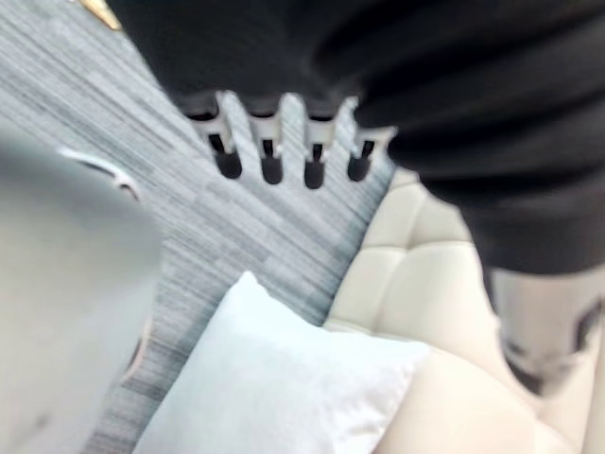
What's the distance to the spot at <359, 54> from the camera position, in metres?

About 0.061 m.

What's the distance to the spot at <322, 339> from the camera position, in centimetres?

About 41.7 cm.

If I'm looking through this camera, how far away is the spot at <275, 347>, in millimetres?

About 424 mm.

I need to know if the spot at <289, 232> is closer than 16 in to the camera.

No.

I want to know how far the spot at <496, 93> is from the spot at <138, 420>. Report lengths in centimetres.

About 68.1 cm.

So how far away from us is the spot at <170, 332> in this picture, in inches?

About 21.8 in.

